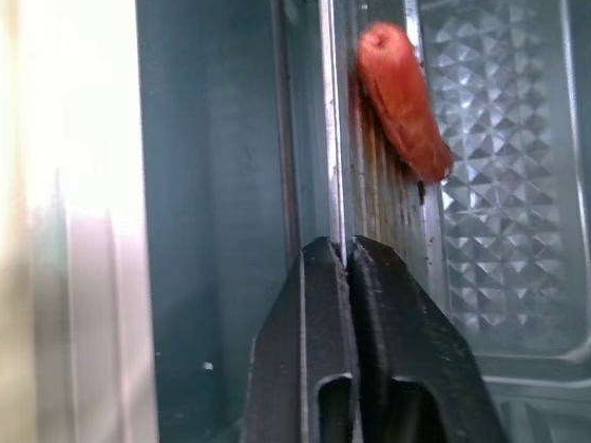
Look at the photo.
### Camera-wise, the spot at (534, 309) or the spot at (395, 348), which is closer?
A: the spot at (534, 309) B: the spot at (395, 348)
B

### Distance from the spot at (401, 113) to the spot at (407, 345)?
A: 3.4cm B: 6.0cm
B

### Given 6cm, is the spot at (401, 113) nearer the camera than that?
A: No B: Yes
A

